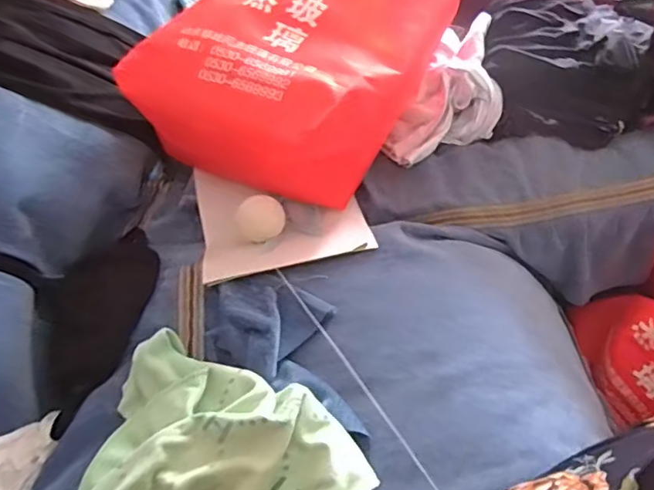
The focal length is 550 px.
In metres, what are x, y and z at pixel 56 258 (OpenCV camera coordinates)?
(-0.292, 0.013, 0.695)

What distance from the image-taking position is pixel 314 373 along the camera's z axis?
56.1 cm

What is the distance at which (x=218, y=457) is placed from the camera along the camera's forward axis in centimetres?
50.5

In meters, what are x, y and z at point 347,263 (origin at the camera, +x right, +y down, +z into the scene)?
(0.029, 0.020, 0.630)

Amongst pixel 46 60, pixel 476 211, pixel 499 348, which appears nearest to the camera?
pixel 499 348

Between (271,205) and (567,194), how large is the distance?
382 millimetres

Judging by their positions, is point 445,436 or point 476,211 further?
point 476,211

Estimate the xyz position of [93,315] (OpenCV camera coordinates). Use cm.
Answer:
(-23.3, 7.2, 63.5)

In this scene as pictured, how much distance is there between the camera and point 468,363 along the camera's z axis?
55.1 cm

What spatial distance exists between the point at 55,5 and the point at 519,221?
0.725m

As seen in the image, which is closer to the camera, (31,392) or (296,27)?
(31,392)

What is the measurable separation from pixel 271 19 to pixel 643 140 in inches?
20.66

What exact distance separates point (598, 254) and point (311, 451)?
47.7cm

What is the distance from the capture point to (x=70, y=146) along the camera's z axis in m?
0.735

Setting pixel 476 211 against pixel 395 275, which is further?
pixel 476 211

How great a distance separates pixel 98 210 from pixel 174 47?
0.219m

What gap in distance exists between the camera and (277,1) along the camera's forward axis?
721 millimetres

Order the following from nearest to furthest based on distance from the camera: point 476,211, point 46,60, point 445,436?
point 445,436 → point 476,211 → point 46,60

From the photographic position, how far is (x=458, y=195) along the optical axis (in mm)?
712

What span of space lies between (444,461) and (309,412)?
0.130 metres

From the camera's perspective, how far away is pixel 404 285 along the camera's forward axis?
0.607m

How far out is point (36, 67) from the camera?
0.748 meters

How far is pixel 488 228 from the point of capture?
2.259 ft
